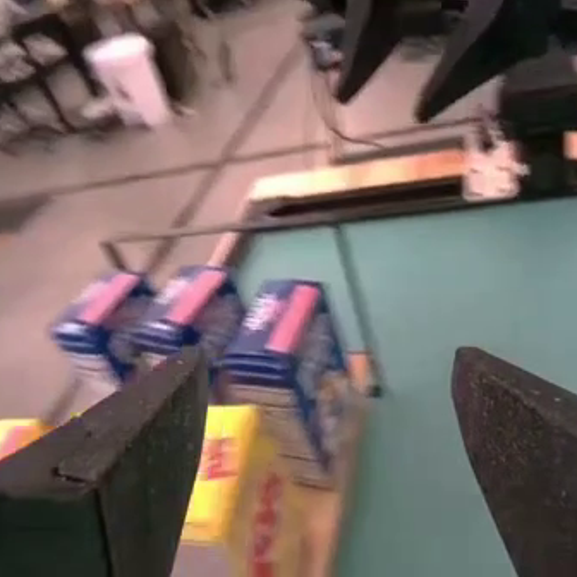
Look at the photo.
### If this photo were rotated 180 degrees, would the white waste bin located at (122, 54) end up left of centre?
No

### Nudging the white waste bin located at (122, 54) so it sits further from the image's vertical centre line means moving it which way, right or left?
Left

